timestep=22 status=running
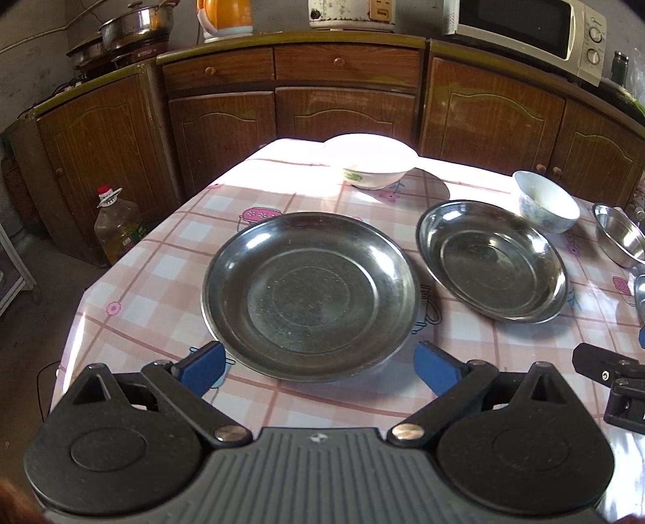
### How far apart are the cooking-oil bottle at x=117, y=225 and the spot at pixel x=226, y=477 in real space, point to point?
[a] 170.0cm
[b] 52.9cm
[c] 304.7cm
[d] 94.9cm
[d] 94.9cm

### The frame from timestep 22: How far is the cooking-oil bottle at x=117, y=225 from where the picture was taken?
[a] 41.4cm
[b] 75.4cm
[b] 75.4cm

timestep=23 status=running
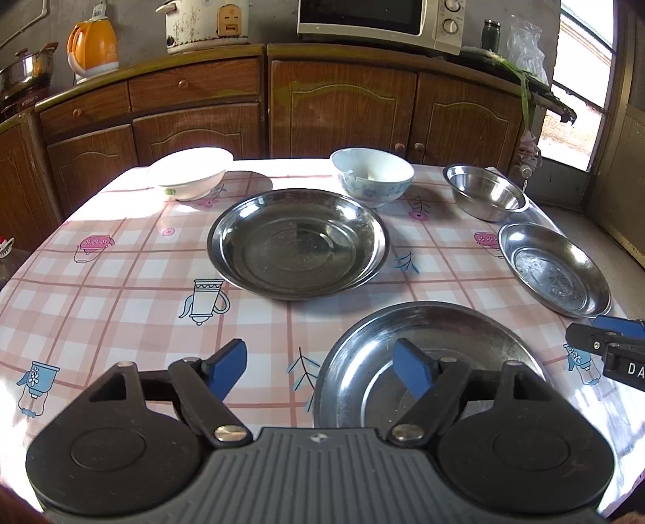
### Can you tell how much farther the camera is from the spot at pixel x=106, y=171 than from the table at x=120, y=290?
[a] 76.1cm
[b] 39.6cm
[b] 39.6cm

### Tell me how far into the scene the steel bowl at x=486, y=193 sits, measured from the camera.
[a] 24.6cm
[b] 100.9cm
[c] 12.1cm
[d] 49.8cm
[d] 49.8cm

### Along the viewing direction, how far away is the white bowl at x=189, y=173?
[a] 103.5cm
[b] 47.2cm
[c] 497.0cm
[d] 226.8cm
[b] 47.2cm

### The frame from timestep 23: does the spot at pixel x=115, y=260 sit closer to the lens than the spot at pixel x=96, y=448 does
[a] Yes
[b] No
[b] No

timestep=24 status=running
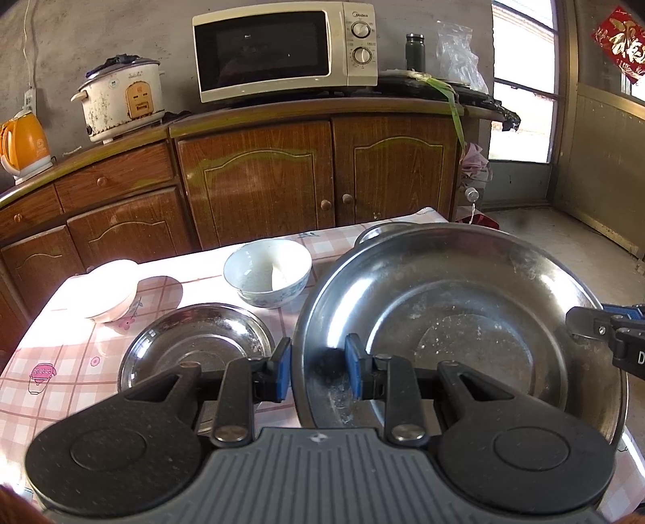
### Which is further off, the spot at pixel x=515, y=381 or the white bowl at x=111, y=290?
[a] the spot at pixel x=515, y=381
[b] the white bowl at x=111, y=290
[b] the white bowl at x=111, y=290

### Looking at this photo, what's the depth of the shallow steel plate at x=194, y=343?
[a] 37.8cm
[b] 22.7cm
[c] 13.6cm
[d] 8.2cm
[a] 37.8cm

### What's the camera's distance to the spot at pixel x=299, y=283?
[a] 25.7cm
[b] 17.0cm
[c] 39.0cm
[c] 39.0cm

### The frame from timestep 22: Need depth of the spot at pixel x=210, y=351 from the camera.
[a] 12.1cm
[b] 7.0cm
[a] 12.1cm

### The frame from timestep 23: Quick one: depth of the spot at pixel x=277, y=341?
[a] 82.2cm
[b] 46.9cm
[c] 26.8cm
[c] 26.8cm

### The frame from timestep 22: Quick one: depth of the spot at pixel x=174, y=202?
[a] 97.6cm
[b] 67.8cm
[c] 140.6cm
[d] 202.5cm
[a] 97.6cm

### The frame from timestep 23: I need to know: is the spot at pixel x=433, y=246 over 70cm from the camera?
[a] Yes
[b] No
[b] No

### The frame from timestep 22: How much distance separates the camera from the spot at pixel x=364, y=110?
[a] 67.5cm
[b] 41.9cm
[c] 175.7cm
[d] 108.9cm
[a] 67.5cm

